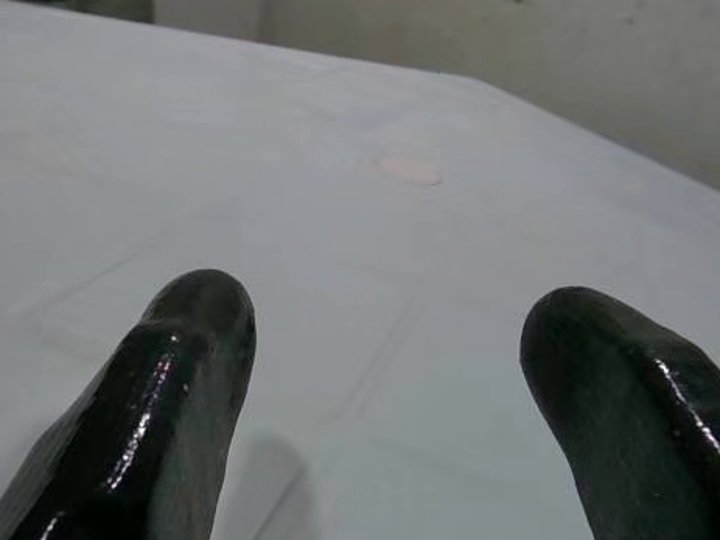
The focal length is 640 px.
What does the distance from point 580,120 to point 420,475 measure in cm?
83.2

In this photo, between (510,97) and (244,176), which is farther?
(510,97)

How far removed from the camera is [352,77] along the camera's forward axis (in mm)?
721

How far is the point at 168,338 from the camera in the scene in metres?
0.07

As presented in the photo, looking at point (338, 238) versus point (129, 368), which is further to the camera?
point (338, 238)

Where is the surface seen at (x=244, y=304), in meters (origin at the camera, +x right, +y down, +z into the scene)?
(-0.018, 0.005, 0.099)

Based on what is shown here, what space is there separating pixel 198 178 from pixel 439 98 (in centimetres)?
47.1

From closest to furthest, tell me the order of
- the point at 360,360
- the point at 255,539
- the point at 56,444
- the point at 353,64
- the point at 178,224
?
the point at 56,444
the point at 255,539
the point at 360,360
the point at 178,224
the point at 353,64

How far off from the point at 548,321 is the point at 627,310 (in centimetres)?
1.2

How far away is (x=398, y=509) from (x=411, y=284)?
133 mm

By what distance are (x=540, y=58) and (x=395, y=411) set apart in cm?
86.1

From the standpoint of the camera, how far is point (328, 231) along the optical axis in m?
0.33

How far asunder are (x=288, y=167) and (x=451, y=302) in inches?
6.15

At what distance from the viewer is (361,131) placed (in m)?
0.50

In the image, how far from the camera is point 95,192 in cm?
30.5

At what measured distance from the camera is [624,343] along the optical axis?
0.08 meters

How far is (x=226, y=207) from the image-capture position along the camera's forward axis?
0.32 metres

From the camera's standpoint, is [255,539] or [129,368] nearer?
[129,368]

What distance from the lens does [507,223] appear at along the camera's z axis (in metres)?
0.40

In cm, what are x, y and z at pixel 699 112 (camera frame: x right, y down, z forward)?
(45.8, -21.2, 86.0)

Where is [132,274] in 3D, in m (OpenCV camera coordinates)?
(-0.089, 0.002, 0.250)

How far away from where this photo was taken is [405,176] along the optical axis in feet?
1.42

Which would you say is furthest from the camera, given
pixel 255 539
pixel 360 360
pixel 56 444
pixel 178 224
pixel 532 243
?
pixel 532 243
